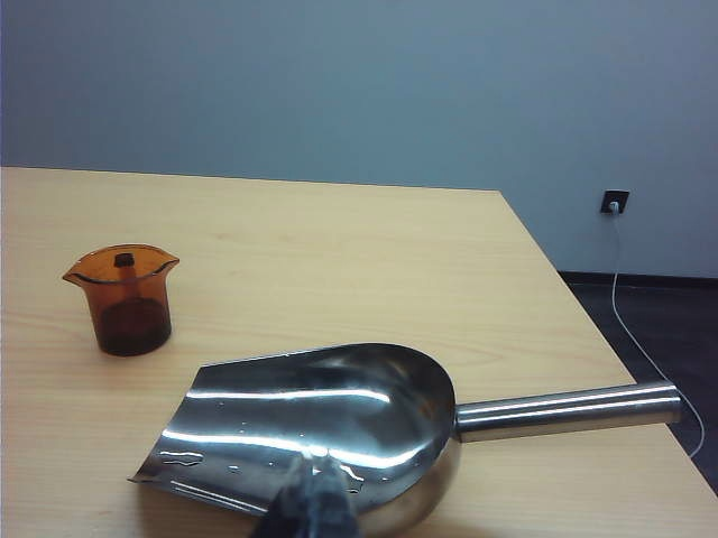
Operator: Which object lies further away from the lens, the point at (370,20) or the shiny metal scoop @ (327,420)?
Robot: point at (370,20)
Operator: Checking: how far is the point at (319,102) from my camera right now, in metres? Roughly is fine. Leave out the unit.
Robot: 1.7
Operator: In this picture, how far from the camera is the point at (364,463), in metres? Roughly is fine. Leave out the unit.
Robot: 0.3
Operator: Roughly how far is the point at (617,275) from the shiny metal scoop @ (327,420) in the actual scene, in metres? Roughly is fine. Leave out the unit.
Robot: 2.1
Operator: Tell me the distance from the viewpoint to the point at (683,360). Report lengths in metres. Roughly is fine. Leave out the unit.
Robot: 1.7
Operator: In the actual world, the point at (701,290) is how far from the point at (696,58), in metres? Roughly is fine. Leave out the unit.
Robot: 1.0
